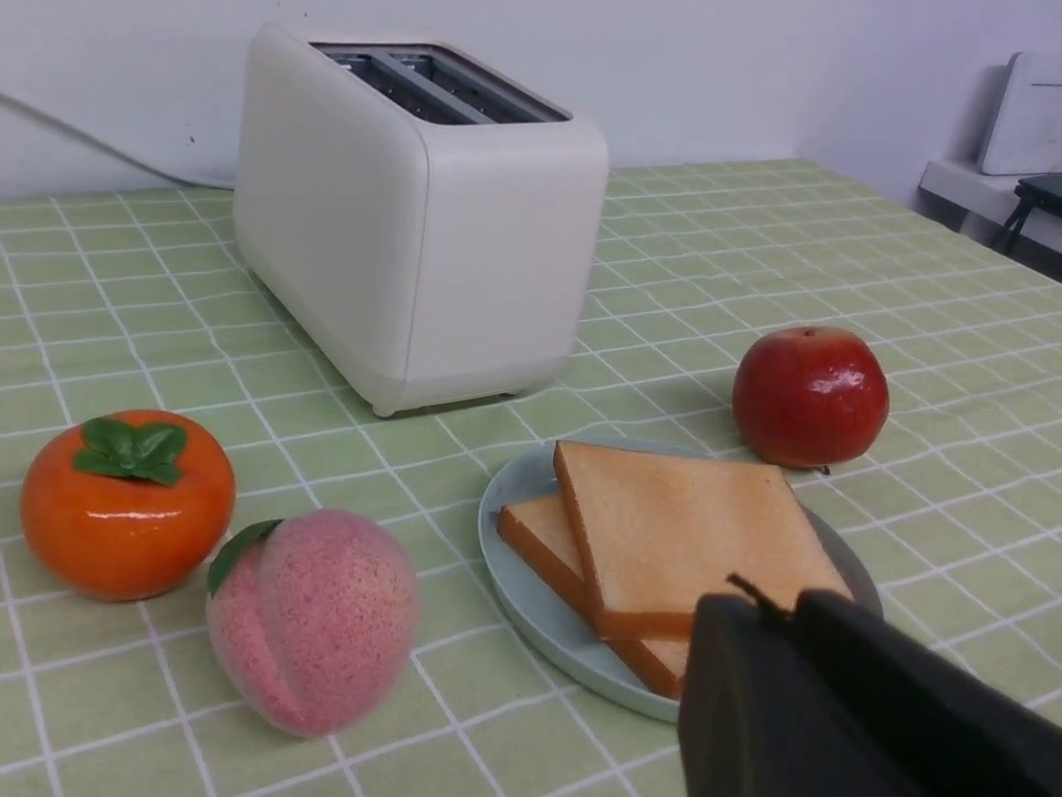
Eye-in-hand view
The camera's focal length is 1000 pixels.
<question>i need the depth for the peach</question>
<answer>Approx. 33.7 centimeters.</answer>
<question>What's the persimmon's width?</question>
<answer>Approx. 8.3 centimeters.</answer>
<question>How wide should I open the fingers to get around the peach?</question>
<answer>Approx. 7.2 centimeters.</answer>
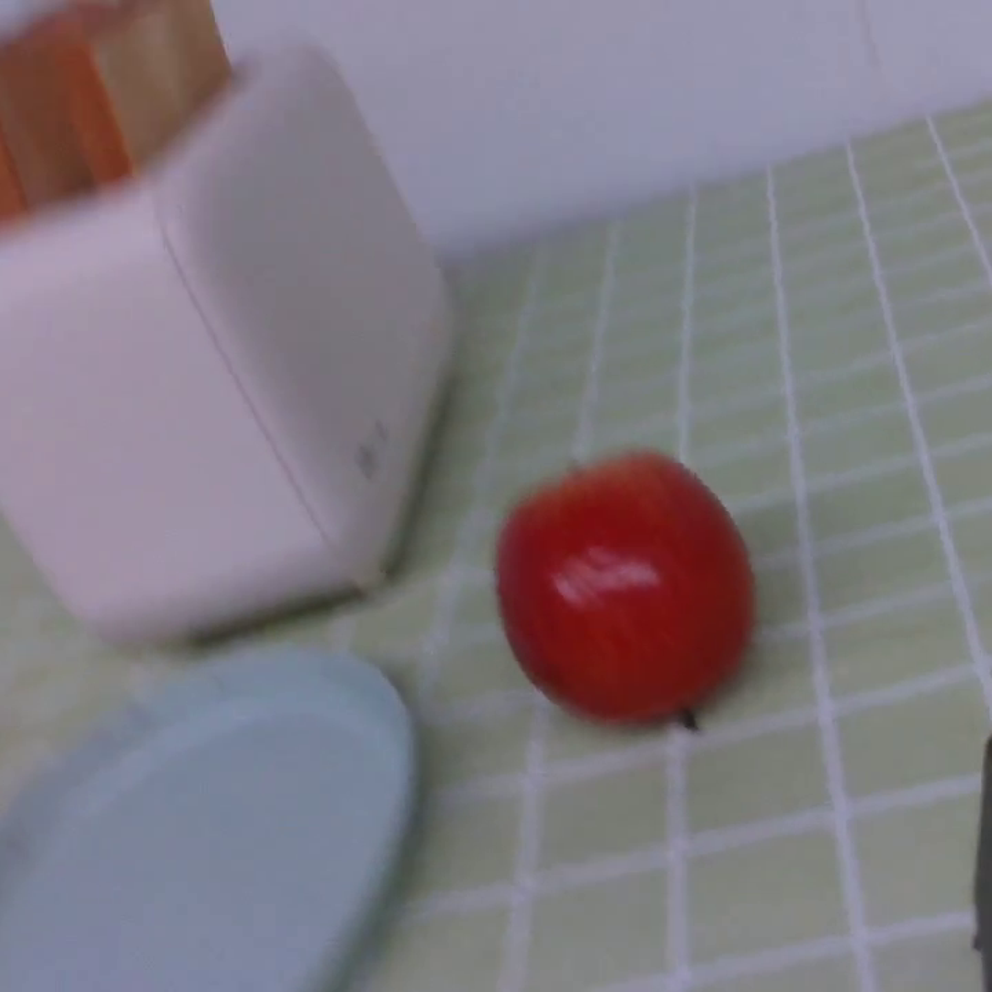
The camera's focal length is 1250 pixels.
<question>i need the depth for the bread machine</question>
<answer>Approx. 43.6 centimeters.</answer>
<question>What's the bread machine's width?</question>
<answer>Approx. 17.0 centimeters.</answer>
